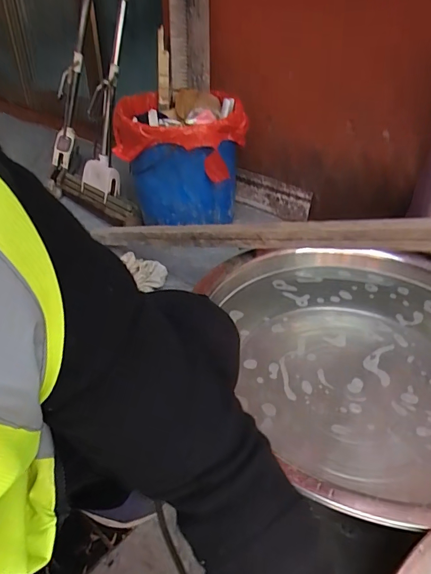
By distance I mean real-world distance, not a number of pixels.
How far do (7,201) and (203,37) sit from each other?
1.301 metres

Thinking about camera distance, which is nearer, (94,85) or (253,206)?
(253,206)

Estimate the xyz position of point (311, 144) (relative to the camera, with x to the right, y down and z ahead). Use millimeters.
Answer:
(282, -420, 1235)

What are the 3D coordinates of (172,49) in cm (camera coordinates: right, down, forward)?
(-12.9, -71.8, 126.5)

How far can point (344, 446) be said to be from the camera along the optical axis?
0.665 m

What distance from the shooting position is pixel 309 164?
51.45 inches

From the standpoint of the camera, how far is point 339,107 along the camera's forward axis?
3.305 feet

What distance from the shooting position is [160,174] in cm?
111.3

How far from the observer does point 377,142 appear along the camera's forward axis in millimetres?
1052

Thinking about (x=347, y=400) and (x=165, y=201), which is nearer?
(x=347, y=400)

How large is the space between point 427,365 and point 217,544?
56.6cm

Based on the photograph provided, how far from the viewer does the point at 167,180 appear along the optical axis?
1117 millimetres

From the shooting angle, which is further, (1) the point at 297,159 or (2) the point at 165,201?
(1) the point at 297,159

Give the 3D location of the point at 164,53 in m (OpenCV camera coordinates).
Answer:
(-0.157, -0.716, 1.288)

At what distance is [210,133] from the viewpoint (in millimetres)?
1029

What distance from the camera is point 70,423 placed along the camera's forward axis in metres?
0.237

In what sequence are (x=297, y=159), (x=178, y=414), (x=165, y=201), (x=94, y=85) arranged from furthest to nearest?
(x=94, y=85) → (x=297, y=159) → (x=165, y=201) → (x=178, y=414)

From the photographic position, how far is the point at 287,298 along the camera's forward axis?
86.0 cm

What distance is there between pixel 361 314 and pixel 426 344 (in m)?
0.136

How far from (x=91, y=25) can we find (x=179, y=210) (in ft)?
3.794

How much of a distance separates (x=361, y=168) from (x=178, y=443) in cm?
112.6

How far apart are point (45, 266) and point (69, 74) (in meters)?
1.591

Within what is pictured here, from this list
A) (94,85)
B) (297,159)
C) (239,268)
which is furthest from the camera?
(94,85)
